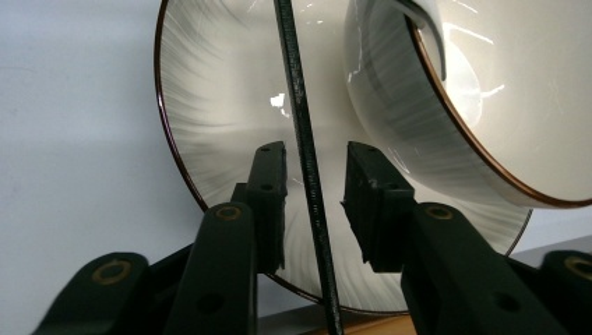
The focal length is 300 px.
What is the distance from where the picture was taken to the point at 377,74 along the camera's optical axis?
9.0 cm

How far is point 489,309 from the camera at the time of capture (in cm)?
4.5

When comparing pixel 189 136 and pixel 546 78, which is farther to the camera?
pixel 546 78

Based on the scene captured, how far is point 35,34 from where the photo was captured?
11.2cm

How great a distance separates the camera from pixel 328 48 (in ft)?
0.473

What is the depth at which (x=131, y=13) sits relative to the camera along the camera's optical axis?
12.5 cm

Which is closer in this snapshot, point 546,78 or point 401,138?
point 401,138

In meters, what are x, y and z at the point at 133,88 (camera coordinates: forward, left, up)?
(0.120, 0.065, 0.032)

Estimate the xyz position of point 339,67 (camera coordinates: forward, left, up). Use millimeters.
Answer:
(145, -21, 48)

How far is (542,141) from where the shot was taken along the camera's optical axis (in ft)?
0.398

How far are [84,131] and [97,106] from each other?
0.42 inches

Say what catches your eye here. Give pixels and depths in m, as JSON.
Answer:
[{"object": "glossy white bowl", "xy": [489, 105], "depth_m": 0.138}]

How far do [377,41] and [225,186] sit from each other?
7.0 cm

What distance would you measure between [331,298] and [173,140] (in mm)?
66

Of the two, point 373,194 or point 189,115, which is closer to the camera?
point 373,194

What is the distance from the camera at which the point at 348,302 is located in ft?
0.349

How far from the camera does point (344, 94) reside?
0.144 m
